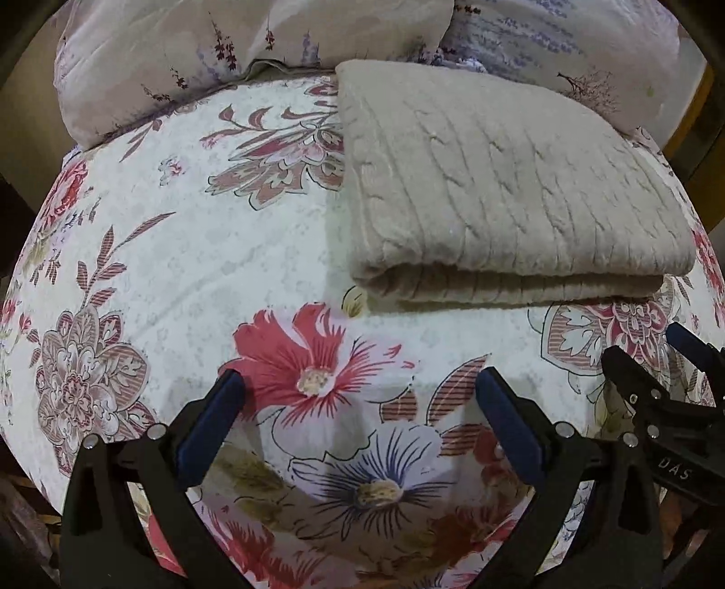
How far away from the viewer does the folded beige knit garment @ <507, 181> sit? In millimetres, please. Digits only.
104
camera to the floral bedspread @ <190, 253> longer than camera to point <256, 497>? (yes/no)
Yes.
Point <450, 220> and the folded beige knit garment @ <507, 181>: distance? In millimetres, please. Digits only.
41
